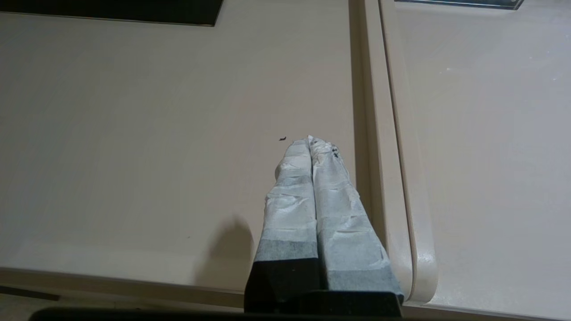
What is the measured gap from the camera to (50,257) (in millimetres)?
202

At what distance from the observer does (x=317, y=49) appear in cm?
29.8

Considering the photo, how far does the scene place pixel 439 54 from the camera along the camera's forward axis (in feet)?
1.013

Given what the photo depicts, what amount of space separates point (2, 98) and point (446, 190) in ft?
1.310

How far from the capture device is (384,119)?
22.0cm

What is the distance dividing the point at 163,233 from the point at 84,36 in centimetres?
26.4

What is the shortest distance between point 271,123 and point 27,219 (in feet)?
0.624

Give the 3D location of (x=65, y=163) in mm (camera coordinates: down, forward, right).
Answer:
(1, 226, -177)

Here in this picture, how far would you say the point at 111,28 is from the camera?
12.47 inches

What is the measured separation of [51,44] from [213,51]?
0.177 m

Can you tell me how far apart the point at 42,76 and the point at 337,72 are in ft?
0.954

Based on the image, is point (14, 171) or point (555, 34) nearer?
point (14, 171)

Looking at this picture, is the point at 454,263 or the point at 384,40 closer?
the point at 454,263

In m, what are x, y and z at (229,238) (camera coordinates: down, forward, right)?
(0.052, 0.193, -0.039)

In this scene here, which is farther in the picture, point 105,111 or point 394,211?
point 105,111

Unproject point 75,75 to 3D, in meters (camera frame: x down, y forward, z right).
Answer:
(-0.086, 0.280, -0.210)

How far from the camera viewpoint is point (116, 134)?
0.240 m

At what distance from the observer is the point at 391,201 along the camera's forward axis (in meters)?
0.188

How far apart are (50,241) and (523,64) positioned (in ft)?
1.482

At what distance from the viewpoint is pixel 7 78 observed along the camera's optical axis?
278 mm

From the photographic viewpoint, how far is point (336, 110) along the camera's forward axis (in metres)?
0.253
